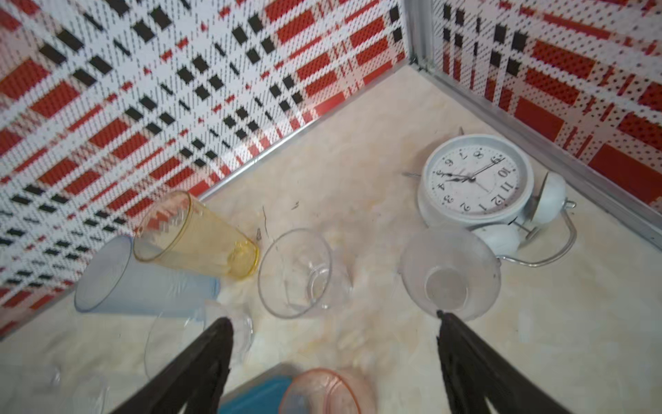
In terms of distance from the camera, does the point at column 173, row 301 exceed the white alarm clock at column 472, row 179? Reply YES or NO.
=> YES
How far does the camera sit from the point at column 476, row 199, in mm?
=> 242 millimetres
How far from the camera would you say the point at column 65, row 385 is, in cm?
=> 39.9 centimetres
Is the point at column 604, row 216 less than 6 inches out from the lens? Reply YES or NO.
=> NO
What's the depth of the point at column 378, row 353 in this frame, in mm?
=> 251 millimetres
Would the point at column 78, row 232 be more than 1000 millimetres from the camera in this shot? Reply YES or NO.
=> NO
